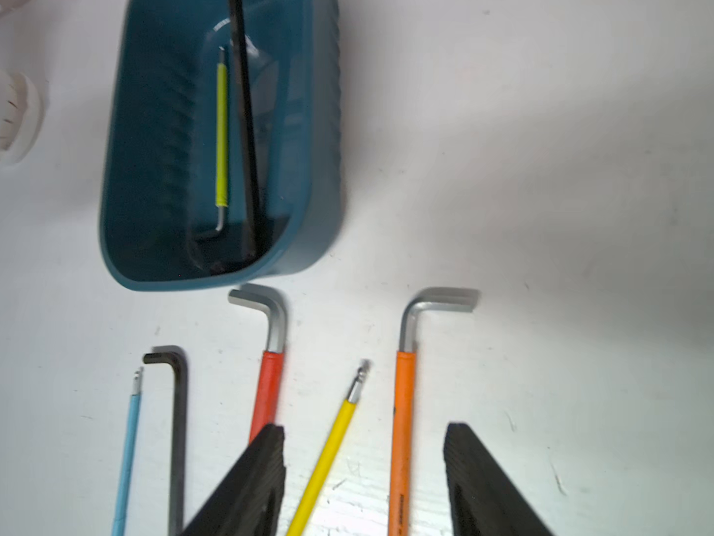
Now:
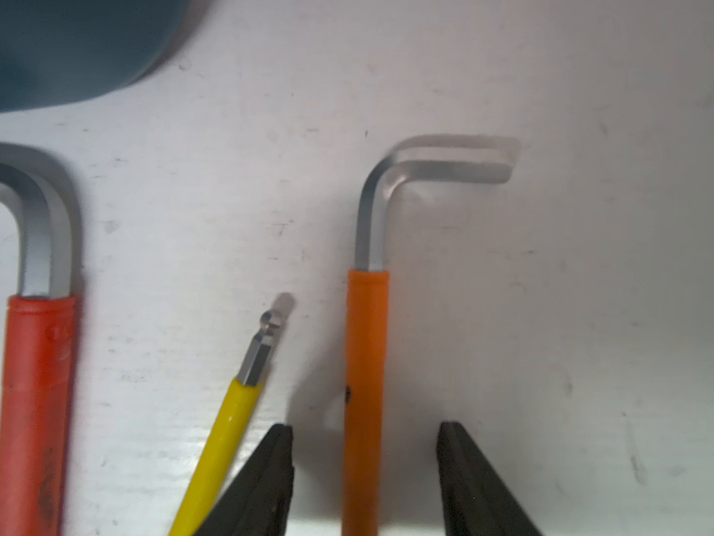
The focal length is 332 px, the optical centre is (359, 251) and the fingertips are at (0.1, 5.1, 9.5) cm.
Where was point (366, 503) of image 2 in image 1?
[404, 469]
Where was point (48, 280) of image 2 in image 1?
[277, 345]
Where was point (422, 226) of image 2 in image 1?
[433, 331]
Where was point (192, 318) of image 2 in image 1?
[328, 367]
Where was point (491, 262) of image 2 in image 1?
[467, 351]
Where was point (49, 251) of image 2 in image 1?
[278, 333]
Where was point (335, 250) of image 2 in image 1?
[392, 340]
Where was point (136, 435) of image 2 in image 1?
[302, 422]
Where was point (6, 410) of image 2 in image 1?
[257, 399]
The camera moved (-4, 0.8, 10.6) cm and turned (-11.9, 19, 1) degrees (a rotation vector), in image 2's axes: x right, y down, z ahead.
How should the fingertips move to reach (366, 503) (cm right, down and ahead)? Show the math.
In image 1: (404, 469)
Lens distortion: small
With the camera's turn undone = (404, 469) rotated by (11.9, -19, -1) degrees = (296, 382)
Parallax in y = 382 - 503 = -121 px
Pixels from centre = 382 - 251 = 131 px
Depth = (focal length * move down - pixels from centre * move ahead) / parallax = (332 * 0.8 - 131 * 10.6) / (-121) = (265.6 - 1388.6) / (-121) = -1123 / (-121) = 9.3 cm
Right of the camera ≈ 0.2 cm
Down from the camera ≈ 6.6 cm
From the fingertips = (right, down, depth) - fingertips = (0.2, 6.6, 9.3) - (0.1, 5.1, 9.5) = (0.1, 1.5, -0.2) cm
Is that point where the fingertips would close? maybe
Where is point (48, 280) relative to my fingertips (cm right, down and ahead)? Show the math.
In image 1: (277, 345)
Lens distortion: small
With the camera's turn undone = (277, 345) rotated by (11.9, -19, -1) degrees = (152, 284)
Parallax in x = 152 - 48 = 104 px
Pixels from centre = 152 - 359 = -207 px
Depth = (focal length * move right - pixels from centre * move ahead) / parallax = (332 * (-4) - (-207) * 10.6) / 104 = (-1328 - (-2194.2)) / 104 = 866.2 / 104 = 8.3 cm
Right of the camera = (x - centre x) * depth / focal length = (48 - 359) * 8.3 / 332 = -7.8 cm
Down from the camera = (y - centre y) * depth / focal length = (280 - 251) * 8.3 / 332 = 0.7 cm
From the fingertips = (right, down, depth) - fingertips = (-7.8, 0.7, 8.3) - (0.1, 5.1, 9.5) = (-7.9, -4.4, -1.2) cm
Is that point where the fingertips would close? no
